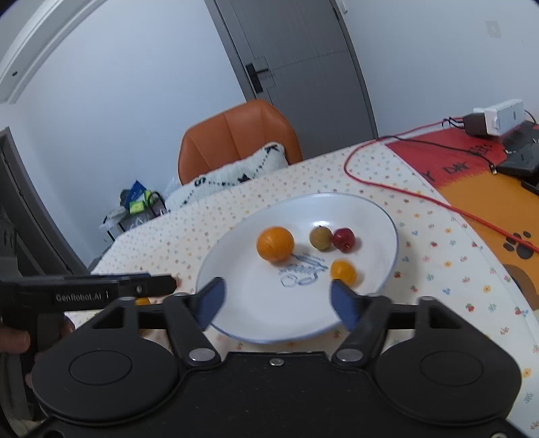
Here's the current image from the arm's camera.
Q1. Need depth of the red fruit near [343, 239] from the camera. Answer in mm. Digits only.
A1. 254

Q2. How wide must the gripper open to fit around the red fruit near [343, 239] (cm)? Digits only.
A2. 2.4

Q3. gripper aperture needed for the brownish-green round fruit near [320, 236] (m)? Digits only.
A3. 0.025

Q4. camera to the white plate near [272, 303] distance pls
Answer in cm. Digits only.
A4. 24.3

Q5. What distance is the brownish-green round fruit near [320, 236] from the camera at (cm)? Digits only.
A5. 27.0

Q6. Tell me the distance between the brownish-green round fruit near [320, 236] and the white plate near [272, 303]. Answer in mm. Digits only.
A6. 88

